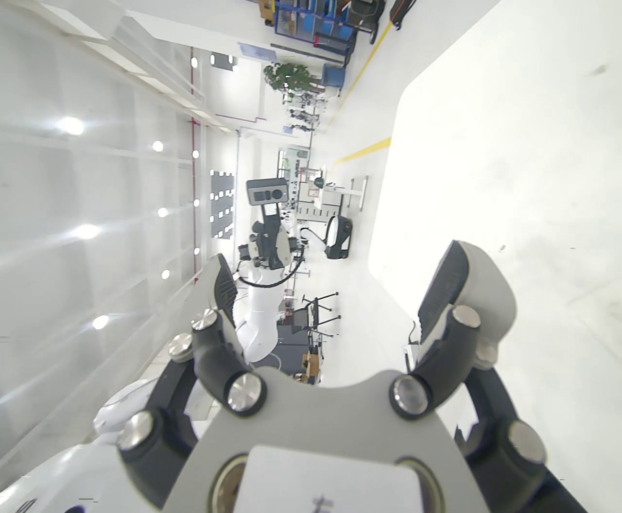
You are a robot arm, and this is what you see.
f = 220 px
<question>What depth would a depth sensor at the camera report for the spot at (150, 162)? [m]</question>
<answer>6.03</answer>
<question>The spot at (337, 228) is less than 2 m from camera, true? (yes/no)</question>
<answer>no</answer>
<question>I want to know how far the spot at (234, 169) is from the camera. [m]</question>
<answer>7.74</answer>
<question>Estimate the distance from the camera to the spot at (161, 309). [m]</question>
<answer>6.76</answer>
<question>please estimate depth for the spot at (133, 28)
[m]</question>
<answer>4.61</answer>
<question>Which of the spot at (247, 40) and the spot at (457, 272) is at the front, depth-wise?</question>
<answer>spot at (457, 272)</answer>
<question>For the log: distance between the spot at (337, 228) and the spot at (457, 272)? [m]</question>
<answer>3.24</answer>
